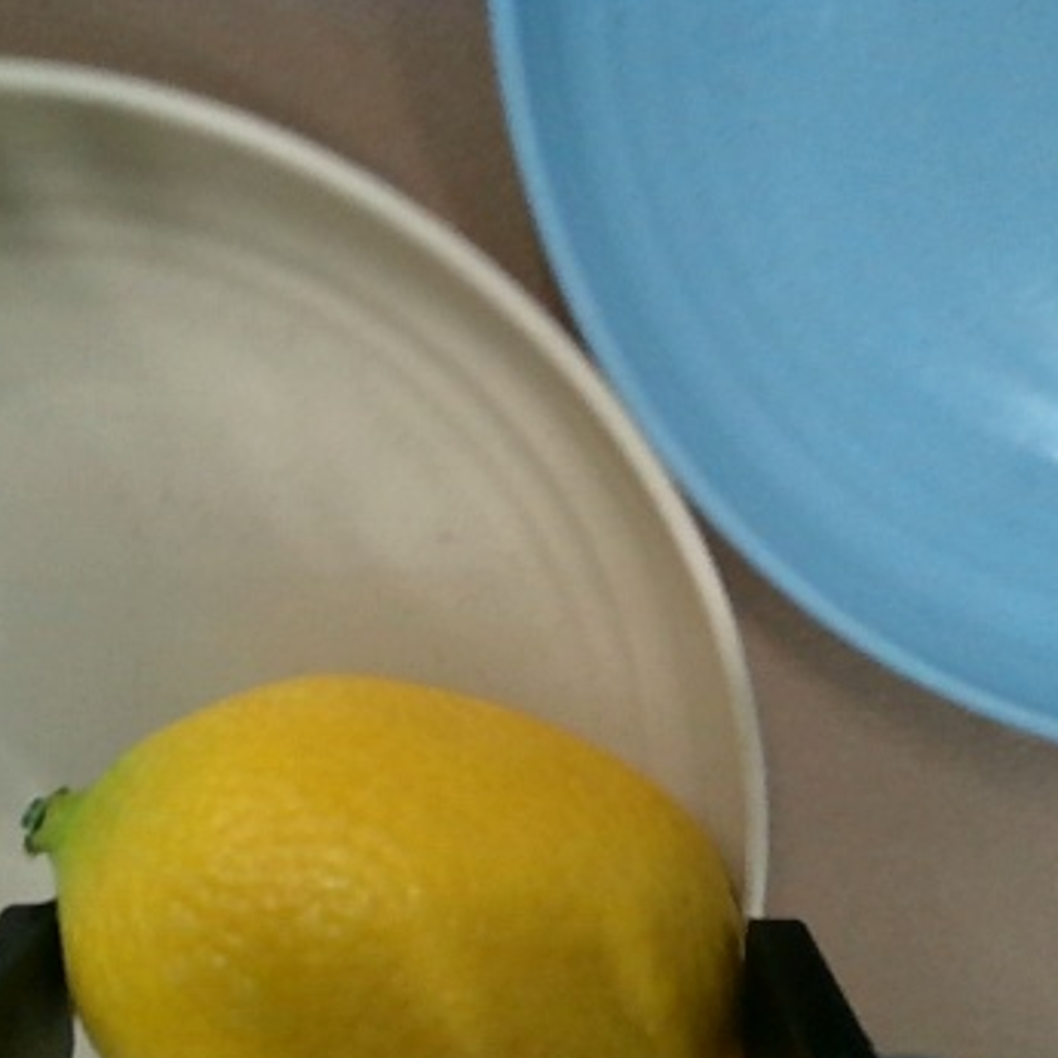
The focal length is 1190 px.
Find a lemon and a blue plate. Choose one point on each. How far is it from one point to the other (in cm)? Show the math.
Lemon: pixel (403, 952), depth ≈ 12.5 cm
Blue plate: pixel (989, 133), depth ≈ 14.6 cm
Offset in the image plane ≈ 11.7 cm
Depth offset = 14.6 − 12.5 = 2.1 cm
Straight-line distance = √(offset in the image plane² + depth offset²) = √(11.7² + 2.1²) = 11.9 cm
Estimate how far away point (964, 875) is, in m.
0.17
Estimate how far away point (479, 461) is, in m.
0.16
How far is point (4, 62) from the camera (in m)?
0.16
